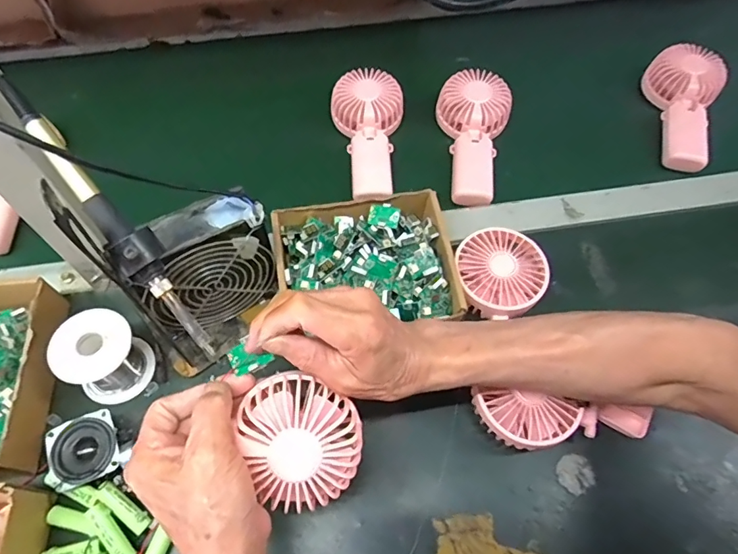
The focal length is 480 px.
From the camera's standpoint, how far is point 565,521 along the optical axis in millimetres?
392

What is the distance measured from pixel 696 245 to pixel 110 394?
0.600 meters

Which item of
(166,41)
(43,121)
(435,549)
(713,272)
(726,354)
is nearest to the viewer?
(43,121)

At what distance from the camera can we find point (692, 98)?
59.0 centimetres

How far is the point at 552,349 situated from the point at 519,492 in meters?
0.139

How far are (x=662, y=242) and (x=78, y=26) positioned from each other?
2.509ft

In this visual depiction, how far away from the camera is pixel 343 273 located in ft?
1.485

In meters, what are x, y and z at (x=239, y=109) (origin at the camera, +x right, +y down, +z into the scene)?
(-0.148, -0.191, 0.547)

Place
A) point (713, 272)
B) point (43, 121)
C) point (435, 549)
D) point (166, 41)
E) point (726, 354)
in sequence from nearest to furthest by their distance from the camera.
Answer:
point (43, 121)
point (726, 354)
point (435, 549)
point (713, 272)
point (166, 41)

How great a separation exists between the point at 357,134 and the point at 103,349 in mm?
354

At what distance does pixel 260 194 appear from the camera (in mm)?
572

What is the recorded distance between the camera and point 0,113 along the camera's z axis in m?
0.302

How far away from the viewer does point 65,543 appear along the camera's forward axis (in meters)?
0.365

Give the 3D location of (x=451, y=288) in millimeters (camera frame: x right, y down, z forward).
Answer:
(76, 11, 446)

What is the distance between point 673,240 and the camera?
0.512 m

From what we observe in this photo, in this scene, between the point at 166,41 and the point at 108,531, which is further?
the point at 166,41

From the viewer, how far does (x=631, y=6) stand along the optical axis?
709 mm

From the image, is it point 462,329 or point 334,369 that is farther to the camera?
point 462,329

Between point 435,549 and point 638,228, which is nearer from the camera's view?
point 435,549

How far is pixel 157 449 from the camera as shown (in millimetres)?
281

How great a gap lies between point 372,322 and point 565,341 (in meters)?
0.154

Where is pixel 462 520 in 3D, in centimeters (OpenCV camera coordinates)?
(7.5, 19.7, 38.6)

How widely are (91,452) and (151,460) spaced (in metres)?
0.158
